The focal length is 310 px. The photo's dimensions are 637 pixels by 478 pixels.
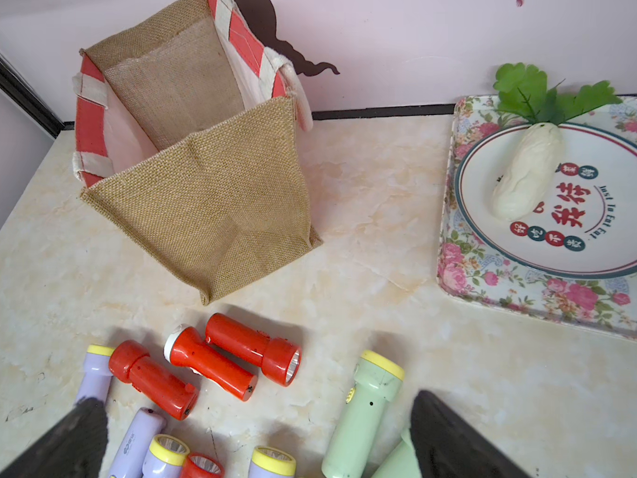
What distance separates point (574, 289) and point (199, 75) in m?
0.515

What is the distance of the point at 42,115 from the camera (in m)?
0.643

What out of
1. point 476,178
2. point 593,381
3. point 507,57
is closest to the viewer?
point 593,381

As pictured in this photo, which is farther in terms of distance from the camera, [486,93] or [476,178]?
[486,93]

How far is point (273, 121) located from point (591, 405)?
1.278ft

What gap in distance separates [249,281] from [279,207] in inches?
5.21

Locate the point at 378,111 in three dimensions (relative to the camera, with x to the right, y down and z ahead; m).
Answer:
(0.098, -0.206, 0.570)

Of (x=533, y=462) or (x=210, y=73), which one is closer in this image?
(x=533, y=462)

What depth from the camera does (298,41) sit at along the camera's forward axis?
19.98 inches

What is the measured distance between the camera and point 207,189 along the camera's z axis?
27.8cm

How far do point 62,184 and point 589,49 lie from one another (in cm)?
92.3

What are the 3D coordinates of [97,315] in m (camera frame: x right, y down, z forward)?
(-0.349, 0.114, 0.439)

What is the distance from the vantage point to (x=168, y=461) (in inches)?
12.38

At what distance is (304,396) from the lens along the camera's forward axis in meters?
0.373

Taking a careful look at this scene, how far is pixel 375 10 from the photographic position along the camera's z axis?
0.469 m

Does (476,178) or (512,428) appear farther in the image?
(476,178)

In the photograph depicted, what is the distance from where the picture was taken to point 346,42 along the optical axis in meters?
0.506

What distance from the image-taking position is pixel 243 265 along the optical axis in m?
0.413

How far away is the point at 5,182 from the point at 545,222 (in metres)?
0.994

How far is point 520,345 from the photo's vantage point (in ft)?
1.255

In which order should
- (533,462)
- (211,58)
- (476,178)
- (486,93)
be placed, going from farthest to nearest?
1. (486,93)
2. (476,178)
3. (211,58)
4. (533,462)

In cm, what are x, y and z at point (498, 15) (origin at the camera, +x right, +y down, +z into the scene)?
(23.5, -28.2, 47.4)

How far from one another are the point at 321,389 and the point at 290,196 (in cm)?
21.4
